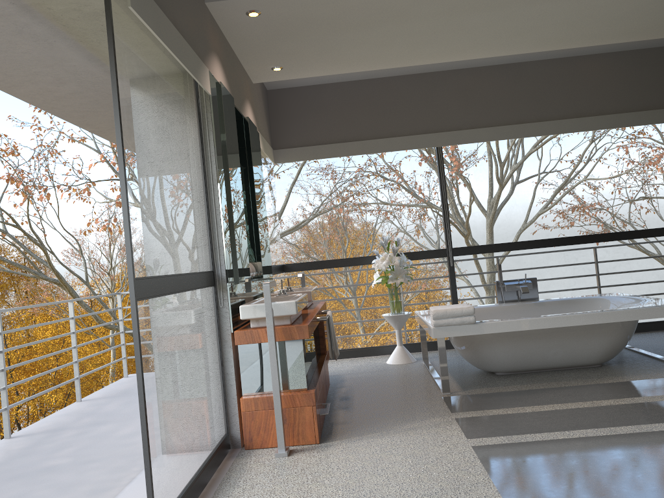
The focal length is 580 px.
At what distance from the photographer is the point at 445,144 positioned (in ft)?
20.3

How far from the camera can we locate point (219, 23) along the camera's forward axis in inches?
157

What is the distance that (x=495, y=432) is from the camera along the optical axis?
10.8 feet

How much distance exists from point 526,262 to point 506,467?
5.22 metres

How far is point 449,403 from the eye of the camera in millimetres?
4037

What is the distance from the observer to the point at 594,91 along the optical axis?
6.14 meters

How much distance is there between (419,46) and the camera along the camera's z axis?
4806 millimetres

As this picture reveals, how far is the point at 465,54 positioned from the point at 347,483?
3.85 meters

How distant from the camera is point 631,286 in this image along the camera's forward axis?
25.3 feet

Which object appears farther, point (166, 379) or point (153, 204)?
point (153, 204)

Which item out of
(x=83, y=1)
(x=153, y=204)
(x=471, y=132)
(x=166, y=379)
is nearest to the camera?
(x=83, y=1)

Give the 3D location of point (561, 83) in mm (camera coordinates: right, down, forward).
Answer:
(2455, -1713, 6159)

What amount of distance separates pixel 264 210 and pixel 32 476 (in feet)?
8.68

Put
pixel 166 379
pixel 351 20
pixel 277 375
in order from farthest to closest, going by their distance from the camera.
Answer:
1. pixel 166 379
2. pixel 351 20
3. pixel 277 375

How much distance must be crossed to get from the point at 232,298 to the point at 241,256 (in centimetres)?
40

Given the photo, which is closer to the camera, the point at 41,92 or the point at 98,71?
the point at 98,71

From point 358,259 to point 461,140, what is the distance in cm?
169

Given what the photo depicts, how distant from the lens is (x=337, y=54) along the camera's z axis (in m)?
4.82

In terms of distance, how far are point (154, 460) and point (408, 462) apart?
7.56ft

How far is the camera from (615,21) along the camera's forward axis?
4.68m

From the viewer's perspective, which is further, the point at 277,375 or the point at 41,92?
the point at 41,92

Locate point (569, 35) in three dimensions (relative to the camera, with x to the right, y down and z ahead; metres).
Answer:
(2.01, -1.77, 4.89)

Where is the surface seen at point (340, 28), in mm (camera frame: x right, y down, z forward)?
(60, -1597, 4270)
